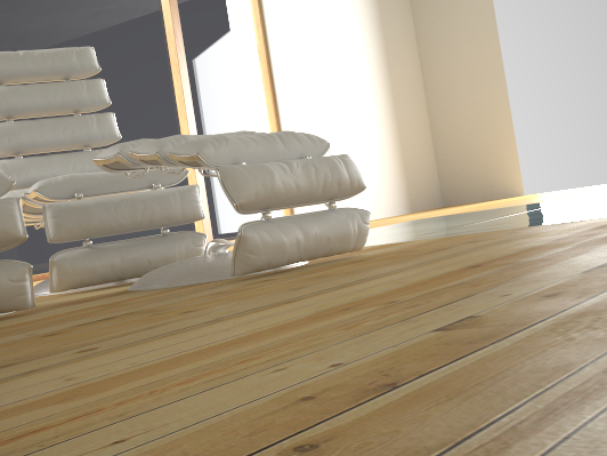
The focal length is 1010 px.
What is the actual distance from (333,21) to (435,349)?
6930 millimetres

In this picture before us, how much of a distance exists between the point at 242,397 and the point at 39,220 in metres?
2.82

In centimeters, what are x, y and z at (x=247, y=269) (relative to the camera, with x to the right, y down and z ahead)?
(-15, 11, 261)

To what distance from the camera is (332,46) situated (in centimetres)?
767

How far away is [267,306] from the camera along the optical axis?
5.76ft

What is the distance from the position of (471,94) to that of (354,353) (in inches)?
307

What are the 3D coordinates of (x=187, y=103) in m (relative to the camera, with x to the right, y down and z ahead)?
(-0.74, -0.79, 6.37)

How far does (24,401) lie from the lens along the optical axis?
1.06 m

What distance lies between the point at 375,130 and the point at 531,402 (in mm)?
7415

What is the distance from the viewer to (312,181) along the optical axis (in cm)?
279

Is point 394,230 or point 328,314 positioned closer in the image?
point 328,314

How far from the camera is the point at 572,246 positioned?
2.11m

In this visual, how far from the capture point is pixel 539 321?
3.62 feet

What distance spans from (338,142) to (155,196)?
170 inches

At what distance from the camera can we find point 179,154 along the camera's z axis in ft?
8.82

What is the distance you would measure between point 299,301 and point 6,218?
1.03 meters

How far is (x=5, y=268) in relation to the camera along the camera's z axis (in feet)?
8.15

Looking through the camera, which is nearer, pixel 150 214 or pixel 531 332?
pixel 531 332

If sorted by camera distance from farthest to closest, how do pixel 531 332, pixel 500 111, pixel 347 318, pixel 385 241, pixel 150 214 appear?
1. pixel 500 111
2. pixel 385 241
3. pixel 150 214
4. pixel 347 318
5. pixel 531 332

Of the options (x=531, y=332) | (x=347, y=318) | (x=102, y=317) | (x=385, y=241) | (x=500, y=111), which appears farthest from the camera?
(x=500, y=111)

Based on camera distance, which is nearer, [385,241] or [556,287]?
[556,287]

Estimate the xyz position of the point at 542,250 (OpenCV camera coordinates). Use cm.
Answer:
(49, 5, 211)

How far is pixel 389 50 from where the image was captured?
27.6 ft
